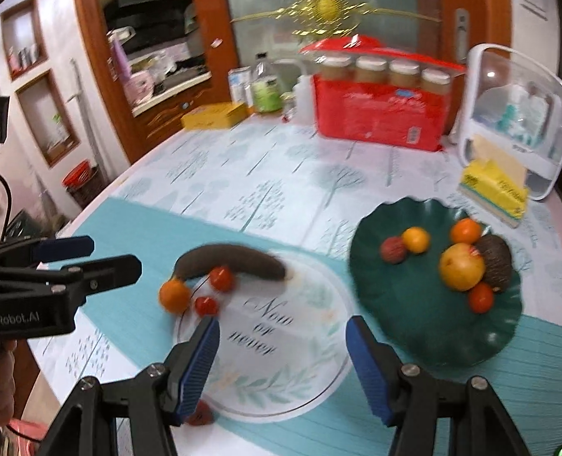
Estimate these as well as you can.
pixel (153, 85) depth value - 126.8 cm.
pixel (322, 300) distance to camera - 26.3 cm.
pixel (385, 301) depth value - 23.8 cm.
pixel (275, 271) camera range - 27.7 cm.
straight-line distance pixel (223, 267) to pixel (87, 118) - 154.1 cm.
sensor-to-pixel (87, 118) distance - 108.0 cm.
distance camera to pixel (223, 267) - 28.4 cm.
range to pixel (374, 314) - 21.7 cm.
